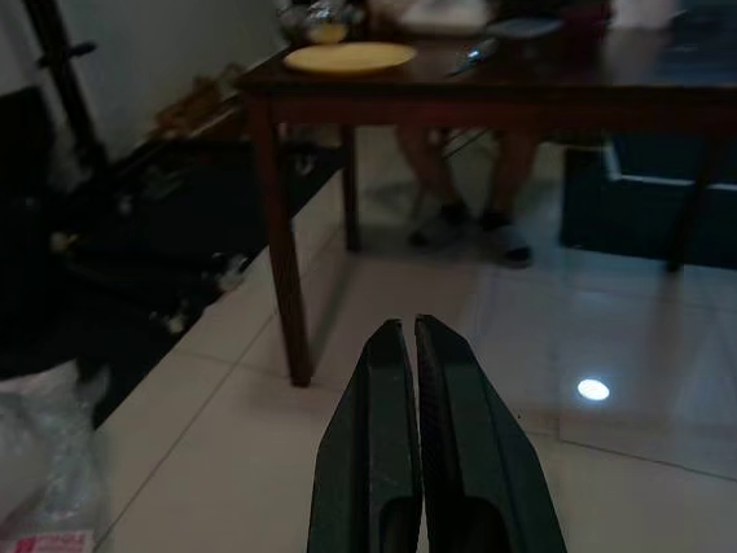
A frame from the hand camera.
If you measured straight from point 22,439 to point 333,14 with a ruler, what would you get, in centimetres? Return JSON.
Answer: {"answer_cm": 88.5}
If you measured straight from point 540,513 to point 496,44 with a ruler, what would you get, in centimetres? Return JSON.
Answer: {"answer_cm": 98.4}
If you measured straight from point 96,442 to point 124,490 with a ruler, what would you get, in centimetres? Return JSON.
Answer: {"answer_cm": 15.0}
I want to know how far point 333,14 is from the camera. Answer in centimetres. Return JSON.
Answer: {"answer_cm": 92.4}
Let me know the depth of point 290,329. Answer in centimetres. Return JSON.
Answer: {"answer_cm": 108.1}
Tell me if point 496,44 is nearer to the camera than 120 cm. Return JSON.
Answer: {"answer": true}
